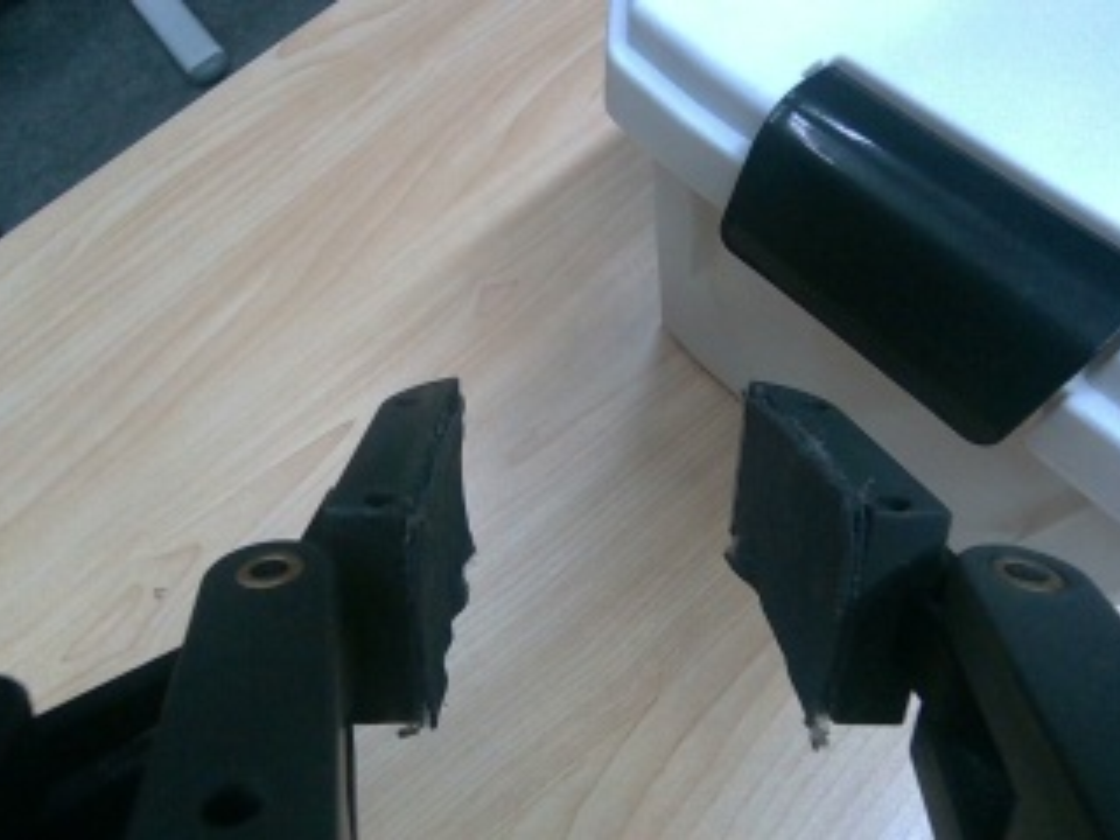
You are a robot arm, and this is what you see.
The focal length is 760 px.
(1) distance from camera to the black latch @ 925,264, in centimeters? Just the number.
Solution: 12.6
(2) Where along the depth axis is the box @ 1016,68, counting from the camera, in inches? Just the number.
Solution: 5.3
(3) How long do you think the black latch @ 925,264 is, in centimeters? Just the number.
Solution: 6.6
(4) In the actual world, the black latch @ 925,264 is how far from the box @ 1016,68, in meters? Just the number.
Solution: 0.044
